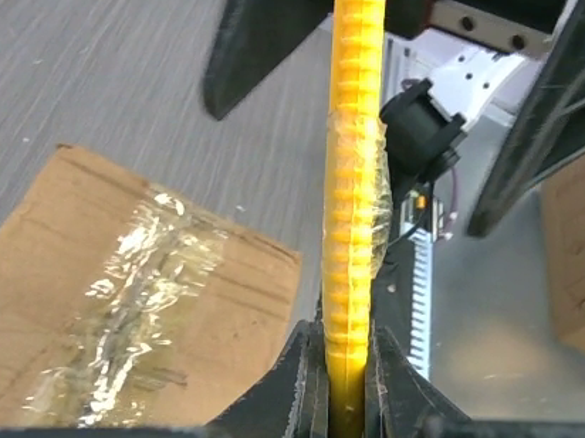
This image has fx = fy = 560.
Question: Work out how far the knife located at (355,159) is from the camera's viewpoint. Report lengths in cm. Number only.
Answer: 10.4

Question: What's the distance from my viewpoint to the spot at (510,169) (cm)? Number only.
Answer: 13.9

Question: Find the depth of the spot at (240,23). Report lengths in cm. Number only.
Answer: 17.6

